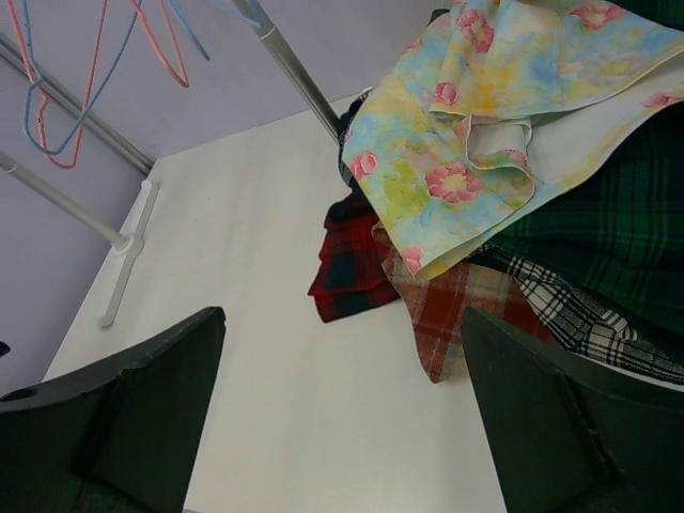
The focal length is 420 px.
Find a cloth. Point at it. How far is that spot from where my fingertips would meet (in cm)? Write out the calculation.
Where the fingertips would meet: pixel (341, 315), depth ≈ 14.9 cm
Cloth: pixel (350, 285), depth ≈ 50.9 cm
Ahead = object depth - fingertip depth = 50.9 - 14.9 = 36.0 cm
Right of the fingertips ≈ 0.6 cm
Down from the fingertips ≈ 1.1 cm
Distance = sqrt(ahead^2 + right^2 + down^2) = sqrt(36.0^2 + 0.6^2 + 1.1^2) = 36.0 cm
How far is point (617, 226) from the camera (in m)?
0.284
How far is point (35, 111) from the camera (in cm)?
84.1
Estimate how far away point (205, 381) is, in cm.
13.1
